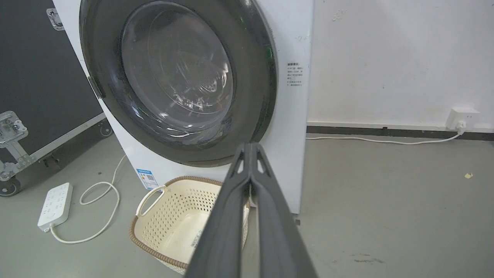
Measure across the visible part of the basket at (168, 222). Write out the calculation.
Real span: about 24.9 cm
Edge pixels: (154, 257), (188, 176)
Span in pixels = sqrt((188 - 154)^2 + (257 - 176)^2) = 88 px
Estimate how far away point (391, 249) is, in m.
0.512
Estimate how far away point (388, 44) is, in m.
0.738
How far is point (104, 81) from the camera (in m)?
0.483
